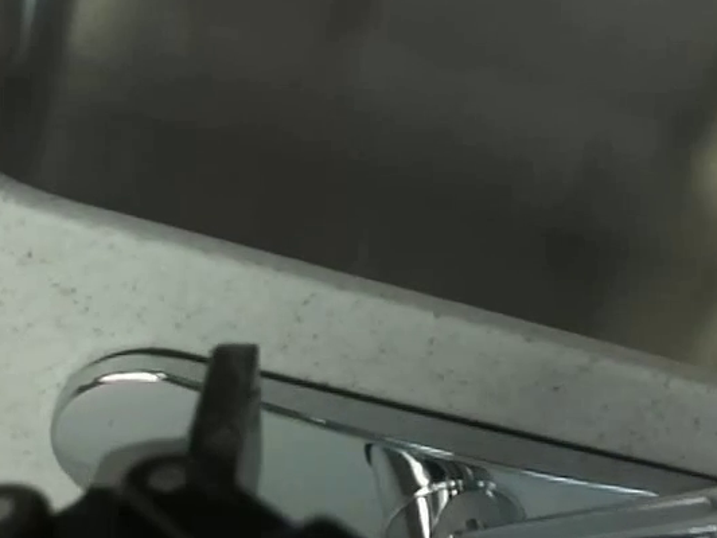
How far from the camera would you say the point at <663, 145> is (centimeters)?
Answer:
Around 44.3 cm
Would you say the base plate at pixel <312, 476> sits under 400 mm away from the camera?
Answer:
Yes
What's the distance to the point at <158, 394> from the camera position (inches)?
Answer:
Around 11.2 in
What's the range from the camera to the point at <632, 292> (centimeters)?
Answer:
Around 45.1 cm
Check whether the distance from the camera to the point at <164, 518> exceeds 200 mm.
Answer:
No
